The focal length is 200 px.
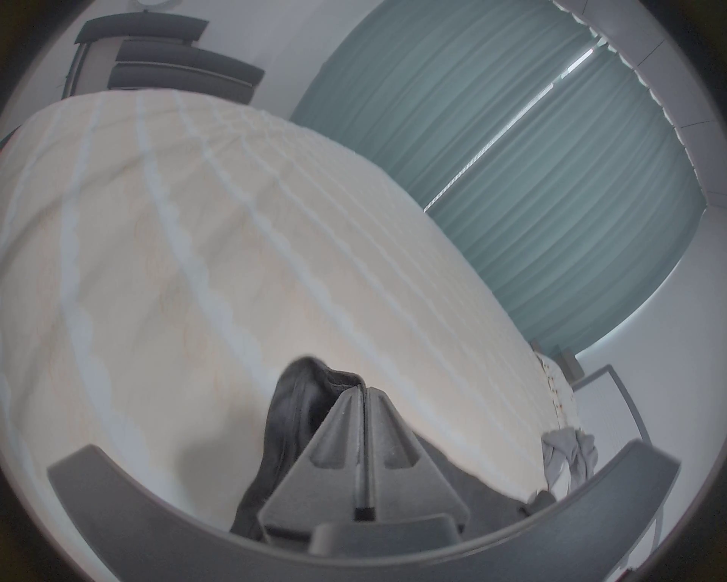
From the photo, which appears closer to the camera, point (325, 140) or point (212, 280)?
point (212, 280)

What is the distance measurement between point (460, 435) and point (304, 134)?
2.414 feet

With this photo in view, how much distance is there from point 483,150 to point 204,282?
5.122 feet

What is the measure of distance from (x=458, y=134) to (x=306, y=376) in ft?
5.219

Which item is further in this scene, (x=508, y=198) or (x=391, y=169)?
(x=391, y=169)

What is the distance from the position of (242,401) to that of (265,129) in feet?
1.551

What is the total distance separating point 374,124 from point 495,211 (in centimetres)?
110.5

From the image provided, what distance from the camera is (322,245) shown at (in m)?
0.200

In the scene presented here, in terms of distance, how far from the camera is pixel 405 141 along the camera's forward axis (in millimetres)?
1197

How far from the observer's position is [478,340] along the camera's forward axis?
347mm

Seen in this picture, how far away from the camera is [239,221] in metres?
0.143

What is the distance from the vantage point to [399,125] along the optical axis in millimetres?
1163

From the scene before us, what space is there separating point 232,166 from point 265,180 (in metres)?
0.044

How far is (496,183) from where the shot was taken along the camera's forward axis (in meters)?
1.035

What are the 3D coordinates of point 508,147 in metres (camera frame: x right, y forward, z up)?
(0.948, 0.908, 0.931)

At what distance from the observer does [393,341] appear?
0.183 metres

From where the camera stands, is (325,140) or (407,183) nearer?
(325,140)

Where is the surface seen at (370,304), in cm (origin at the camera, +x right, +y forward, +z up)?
(0.8, 19.4, -1.3)

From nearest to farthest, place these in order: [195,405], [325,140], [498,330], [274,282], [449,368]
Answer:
1. [195,405]
2. [274,282]
3. [449,368]
4. [498,330]
5. [325,140]

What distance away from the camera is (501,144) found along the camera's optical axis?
0.922 meters

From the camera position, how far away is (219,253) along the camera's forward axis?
0.383 feet

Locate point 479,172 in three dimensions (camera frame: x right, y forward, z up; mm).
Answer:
(776, 1063, 786)

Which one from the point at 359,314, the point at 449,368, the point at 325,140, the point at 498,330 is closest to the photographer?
the point at 359,314
